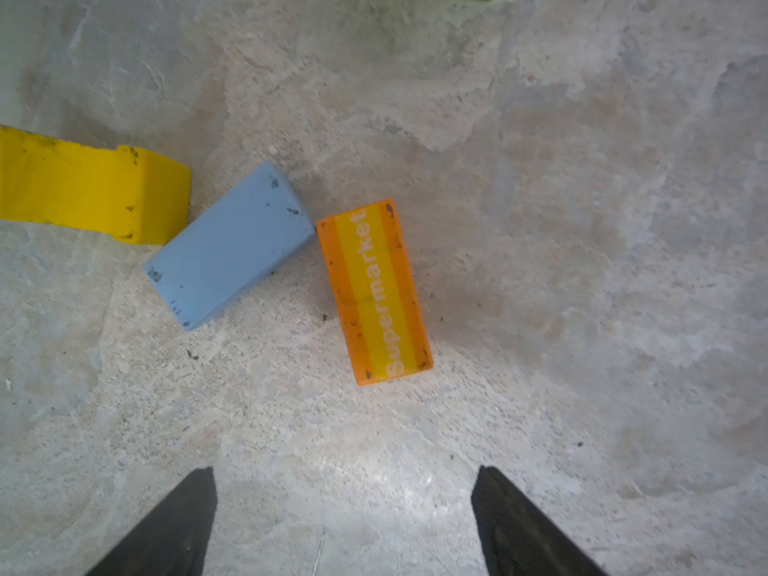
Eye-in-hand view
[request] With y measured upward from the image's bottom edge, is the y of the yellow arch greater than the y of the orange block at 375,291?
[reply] yes
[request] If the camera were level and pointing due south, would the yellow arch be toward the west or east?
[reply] east
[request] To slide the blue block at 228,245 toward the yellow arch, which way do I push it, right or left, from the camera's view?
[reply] left
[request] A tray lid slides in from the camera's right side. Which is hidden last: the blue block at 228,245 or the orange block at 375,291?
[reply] the blue block
